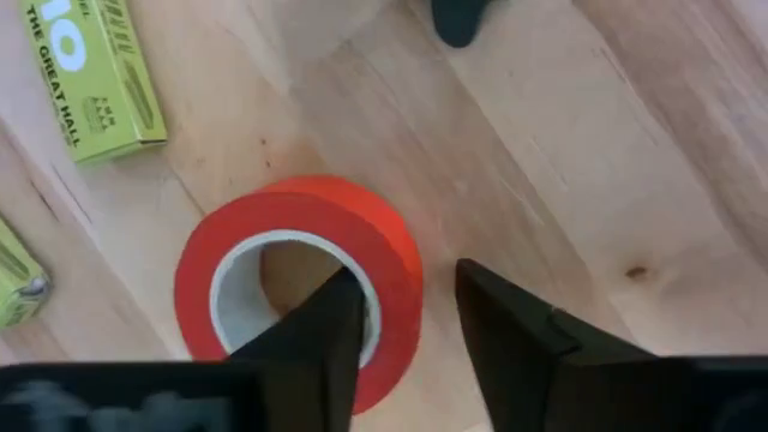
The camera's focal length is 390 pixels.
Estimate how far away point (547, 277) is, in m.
0.104
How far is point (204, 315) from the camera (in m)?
0.101
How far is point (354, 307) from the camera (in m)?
0.081
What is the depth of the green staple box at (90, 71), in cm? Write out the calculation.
Physical span ≈ 2.8 cm
Opposite edges: (47, 86), (141, 54)
Apparent span = sqrt((141 - 47)^2 + (86 - 54)^2) = 99 px
Depth = focal length * physical span / apparent span = 390 * 2.8 / 99 = 11.0 cm
